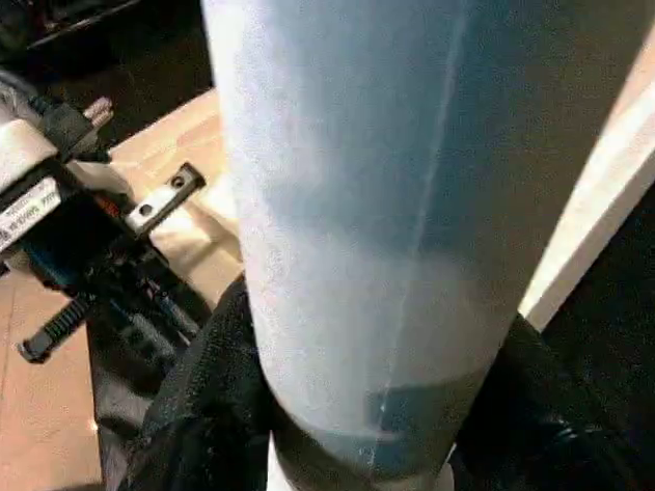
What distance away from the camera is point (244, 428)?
0.225 ft

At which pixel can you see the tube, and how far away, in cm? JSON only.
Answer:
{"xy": [367, 206], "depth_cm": 4.4}

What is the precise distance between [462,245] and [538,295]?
0.496 feet

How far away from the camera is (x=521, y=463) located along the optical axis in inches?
2.72

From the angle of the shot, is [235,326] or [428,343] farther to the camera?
[235,326]

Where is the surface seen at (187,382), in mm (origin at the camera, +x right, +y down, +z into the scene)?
(-24, 24, 71)

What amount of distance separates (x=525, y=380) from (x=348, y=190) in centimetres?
5.5

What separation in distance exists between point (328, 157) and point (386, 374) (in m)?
0.04

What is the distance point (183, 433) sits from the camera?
0.06 m

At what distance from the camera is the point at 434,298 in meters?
0.05

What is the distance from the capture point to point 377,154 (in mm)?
41

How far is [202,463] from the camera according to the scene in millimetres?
60

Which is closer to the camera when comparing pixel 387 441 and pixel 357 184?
pixel 357 184

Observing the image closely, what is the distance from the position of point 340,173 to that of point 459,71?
15 millimetres

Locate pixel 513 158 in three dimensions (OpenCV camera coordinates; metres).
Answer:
(0.019, -0.009, 0.041)

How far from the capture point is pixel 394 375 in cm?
6.1

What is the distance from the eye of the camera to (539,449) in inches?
2.64
